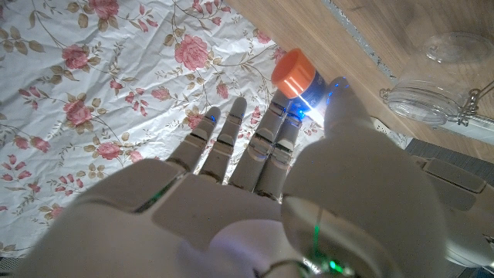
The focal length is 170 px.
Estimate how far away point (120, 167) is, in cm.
48.3
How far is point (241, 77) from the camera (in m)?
0.515
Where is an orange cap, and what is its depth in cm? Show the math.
Pixel: (294, 72)
Endpoints: (280, 60), (307, 87)
Span in pixels = √((307 − 280)² + (87 − 60)²) = 38 px
Actual span ≈ 2.7 cm
Distance from the camera = focal length × actual span / span in pixels = 170 × 2.7 / 38 = 12.1 cm
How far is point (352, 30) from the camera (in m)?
0.296
